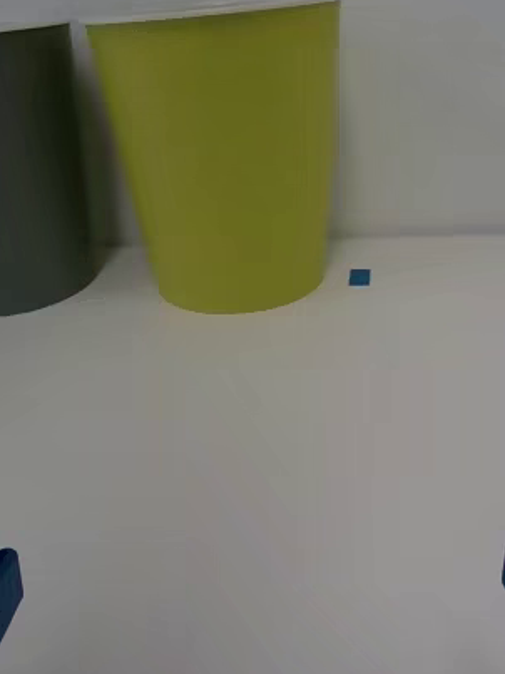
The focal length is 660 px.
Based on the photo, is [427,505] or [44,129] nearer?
[427,505]

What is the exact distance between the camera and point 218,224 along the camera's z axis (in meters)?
0.520

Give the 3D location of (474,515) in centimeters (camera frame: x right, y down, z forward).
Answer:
(11.3, 9.1, 32.7)

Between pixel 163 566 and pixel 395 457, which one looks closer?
pixel 163 566

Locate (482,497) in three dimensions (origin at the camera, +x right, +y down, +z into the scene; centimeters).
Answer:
(12.1, 8.5, 33.8)

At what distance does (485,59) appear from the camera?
0.600m

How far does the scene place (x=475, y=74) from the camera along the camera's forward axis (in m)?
0.608

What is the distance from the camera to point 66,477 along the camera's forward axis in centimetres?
38.4

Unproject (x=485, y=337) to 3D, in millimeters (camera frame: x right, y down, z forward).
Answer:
(175, 0, 490)

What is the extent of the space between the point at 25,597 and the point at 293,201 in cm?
34.9

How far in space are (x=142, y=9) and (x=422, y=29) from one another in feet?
0.828

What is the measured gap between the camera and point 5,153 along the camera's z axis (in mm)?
527

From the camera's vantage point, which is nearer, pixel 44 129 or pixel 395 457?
pixel 395 457

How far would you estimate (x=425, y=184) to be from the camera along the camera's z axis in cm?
66.8

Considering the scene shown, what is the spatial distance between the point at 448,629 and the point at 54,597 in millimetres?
181

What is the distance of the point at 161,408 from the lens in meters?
0.441

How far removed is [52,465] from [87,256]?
0.972 ft

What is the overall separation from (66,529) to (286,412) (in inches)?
6.08

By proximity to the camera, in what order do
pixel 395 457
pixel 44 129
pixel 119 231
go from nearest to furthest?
pixel 395 457
pixel 44 129
pixel 119 231

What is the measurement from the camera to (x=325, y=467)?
0.372 metres

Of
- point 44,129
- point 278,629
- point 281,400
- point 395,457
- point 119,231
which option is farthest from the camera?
point 119,231

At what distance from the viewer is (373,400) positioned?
427 mm

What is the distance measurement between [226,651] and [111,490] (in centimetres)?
13.0
